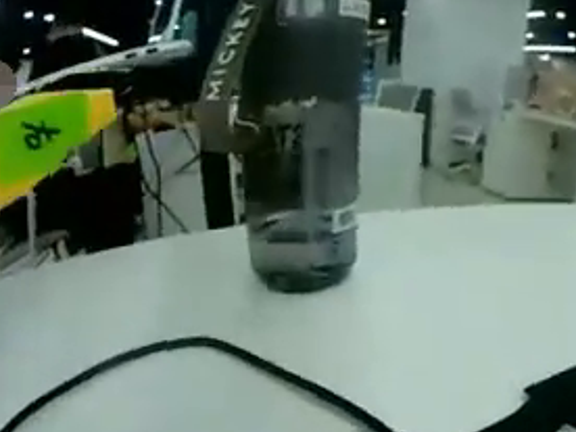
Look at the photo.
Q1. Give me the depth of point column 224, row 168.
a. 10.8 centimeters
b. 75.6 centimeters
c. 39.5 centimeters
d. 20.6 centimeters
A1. b

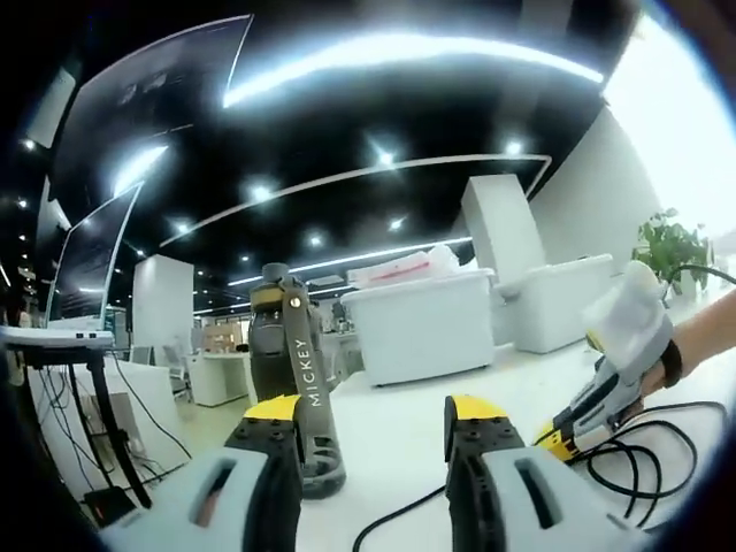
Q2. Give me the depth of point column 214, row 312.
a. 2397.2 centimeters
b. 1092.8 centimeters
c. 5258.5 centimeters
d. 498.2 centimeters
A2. d

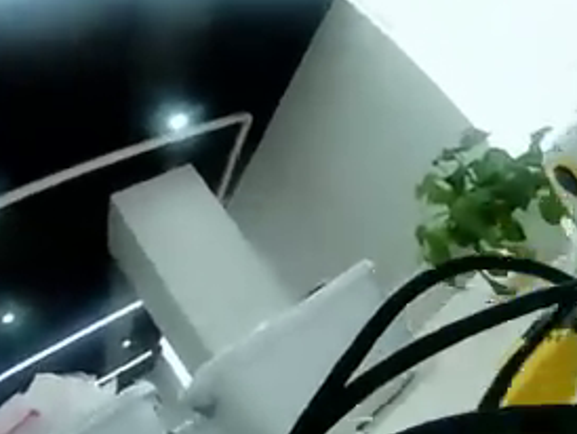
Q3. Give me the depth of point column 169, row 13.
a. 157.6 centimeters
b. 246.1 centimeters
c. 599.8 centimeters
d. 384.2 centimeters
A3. b

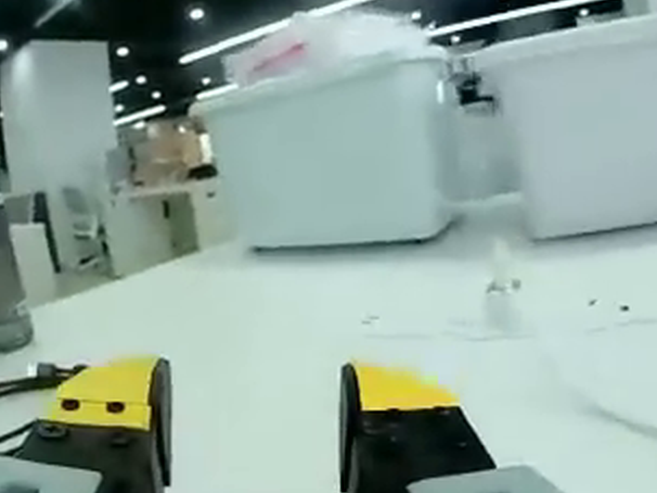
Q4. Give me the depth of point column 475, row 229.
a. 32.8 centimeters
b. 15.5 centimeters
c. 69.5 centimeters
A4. c

